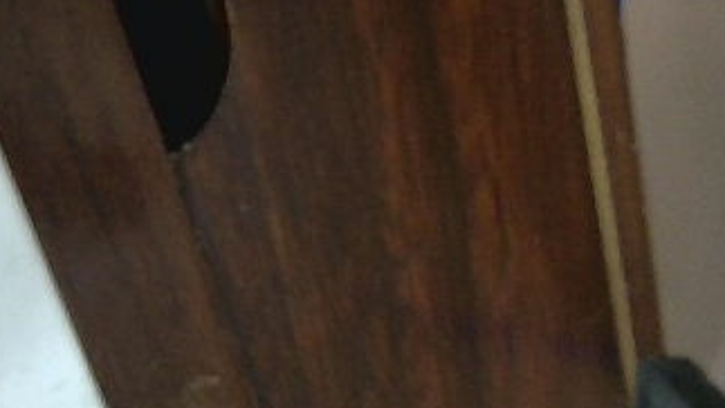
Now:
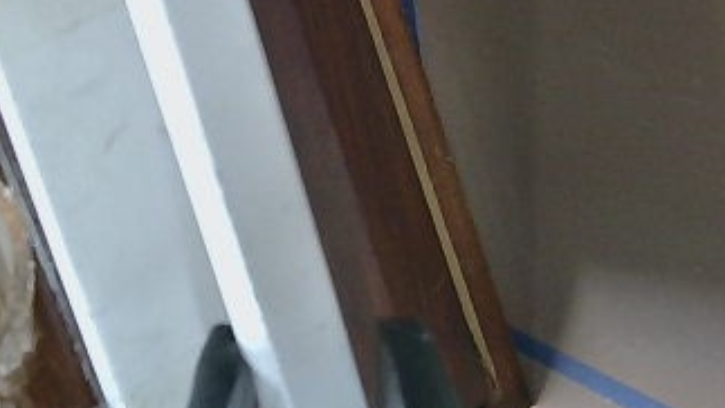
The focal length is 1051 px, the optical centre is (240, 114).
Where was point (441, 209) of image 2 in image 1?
[614, 216]
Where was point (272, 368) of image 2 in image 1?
moved
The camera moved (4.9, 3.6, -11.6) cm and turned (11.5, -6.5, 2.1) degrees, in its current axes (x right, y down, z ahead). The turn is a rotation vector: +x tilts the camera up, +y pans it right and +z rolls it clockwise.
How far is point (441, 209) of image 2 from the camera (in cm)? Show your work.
Same point in image 1: (614, 216)
Lens distortion: small
Corrected for the turn = (614, 216) rotated by (-11.5, 6.5, -2.1) degrees = (782, 430)
Disparity in x = 782 - 441 = 341 px
Pixels from centre = 782 - 240 = 542 px
Depth = (focal length * move right - pixels from centre * move ahead) / disparity = (1051 * 4.9 - 542 * (-11.6)) / 341 = (5149.9 - (-6287.2)) / 341 = 11437.1 / 341 = 33.5 cm
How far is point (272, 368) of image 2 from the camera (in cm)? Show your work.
Same point in image 1: it moved, so can't triangulate
Depth ≈ 13.6 cm
